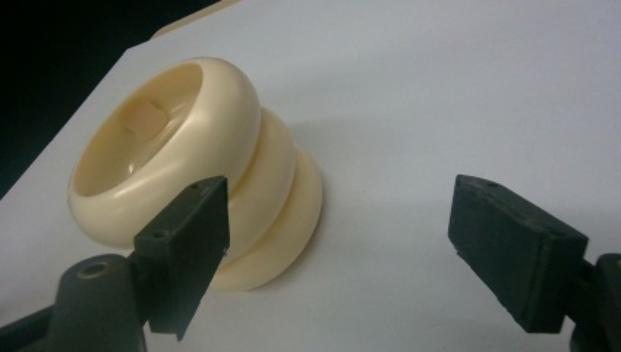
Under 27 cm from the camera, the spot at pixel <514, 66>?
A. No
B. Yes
B. Yes
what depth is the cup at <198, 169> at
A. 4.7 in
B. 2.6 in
A. 4.7 in
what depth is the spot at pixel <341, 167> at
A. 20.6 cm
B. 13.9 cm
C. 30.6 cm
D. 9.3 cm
A. 20.6 cm
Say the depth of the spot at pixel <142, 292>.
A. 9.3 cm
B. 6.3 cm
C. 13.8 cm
B. 6.3 cm
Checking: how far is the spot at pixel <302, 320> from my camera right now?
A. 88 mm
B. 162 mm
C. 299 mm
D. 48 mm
B. 162 mm
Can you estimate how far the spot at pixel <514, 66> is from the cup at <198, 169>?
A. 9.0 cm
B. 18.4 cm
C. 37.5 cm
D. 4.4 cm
B. 18.4 cm
